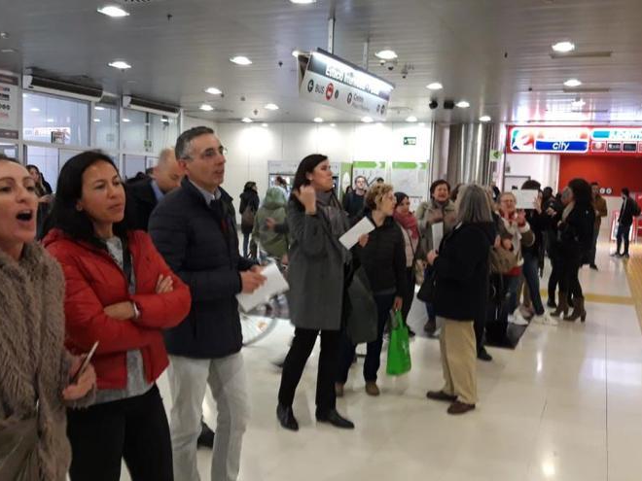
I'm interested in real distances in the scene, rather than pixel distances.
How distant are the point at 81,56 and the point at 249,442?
7.81 meters

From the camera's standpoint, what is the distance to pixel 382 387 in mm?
4624

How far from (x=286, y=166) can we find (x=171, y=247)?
16.4 meters

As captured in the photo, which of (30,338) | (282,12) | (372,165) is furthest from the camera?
(372,165)

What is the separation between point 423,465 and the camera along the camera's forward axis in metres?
3.35

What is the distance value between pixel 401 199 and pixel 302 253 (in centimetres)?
213

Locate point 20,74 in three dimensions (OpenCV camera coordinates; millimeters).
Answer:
(-5420, -3005, 11110)

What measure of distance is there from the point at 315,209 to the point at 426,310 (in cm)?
382

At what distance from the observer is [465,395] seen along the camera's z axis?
4.17 m

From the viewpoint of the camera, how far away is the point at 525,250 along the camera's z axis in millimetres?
6899

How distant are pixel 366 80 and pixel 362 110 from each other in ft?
1.09

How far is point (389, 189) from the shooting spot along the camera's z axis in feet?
13.6

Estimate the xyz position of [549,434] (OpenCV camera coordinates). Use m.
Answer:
(1.43, 1.22, 3.85)

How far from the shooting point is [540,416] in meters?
4.16

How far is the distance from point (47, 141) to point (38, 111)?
0.60m

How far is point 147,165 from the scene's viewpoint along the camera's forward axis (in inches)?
614

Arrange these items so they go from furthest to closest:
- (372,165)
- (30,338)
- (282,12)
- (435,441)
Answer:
1. (372,165)
2. (282,12)
3. (435,441)
4. (30,338)

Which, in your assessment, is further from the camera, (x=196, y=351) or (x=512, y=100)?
(x=512, y=100)

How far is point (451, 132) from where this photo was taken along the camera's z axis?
55.2ft

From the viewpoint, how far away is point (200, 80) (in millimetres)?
11269

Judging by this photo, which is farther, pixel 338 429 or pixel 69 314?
pixel 338 429

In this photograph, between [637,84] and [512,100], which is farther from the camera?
[512,100]

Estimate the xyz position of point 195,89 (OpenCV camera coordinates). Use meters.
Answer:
(-2.57, -3.07, 12.53)
